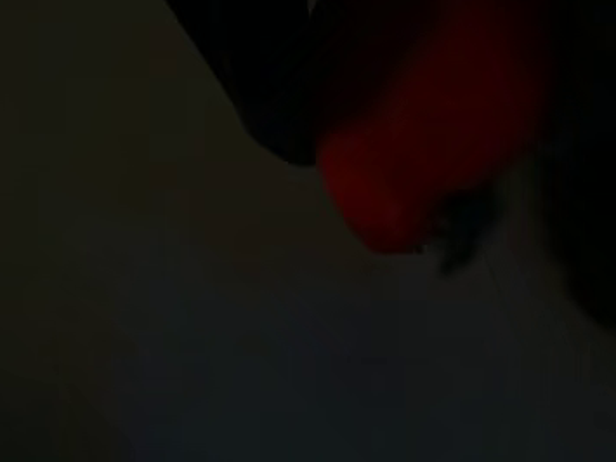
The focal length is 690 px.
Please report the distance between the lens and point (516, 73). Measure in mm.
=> 80
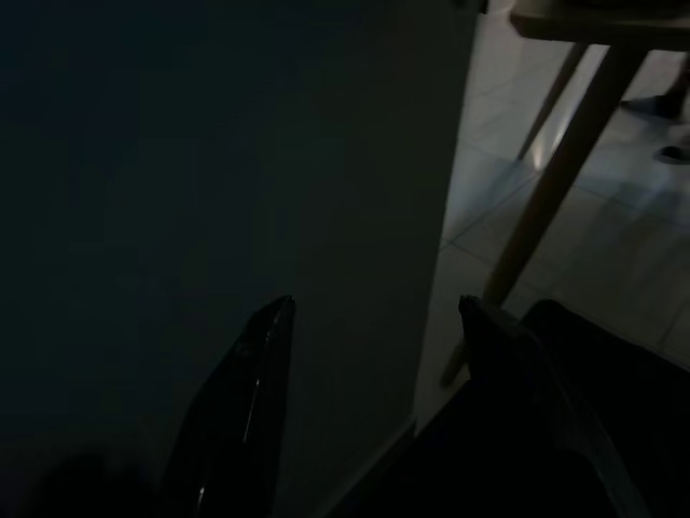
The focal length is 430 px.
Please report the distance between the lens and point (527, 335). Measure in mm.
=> 88
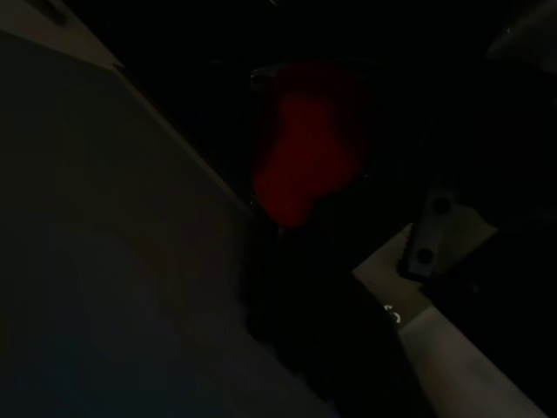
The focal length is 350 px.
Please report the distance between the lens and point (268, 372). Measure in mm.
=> 366
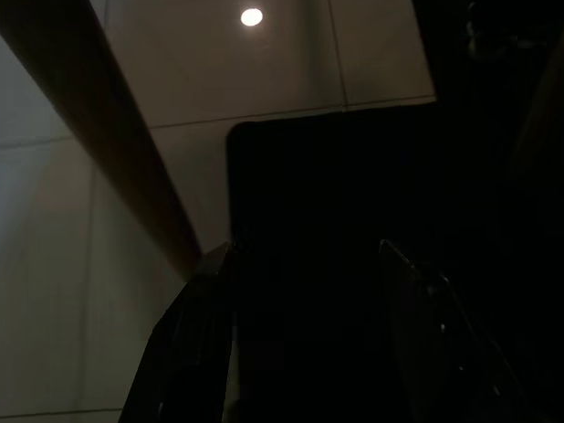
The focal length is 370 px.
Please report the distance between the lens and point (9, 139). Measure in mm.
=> 956
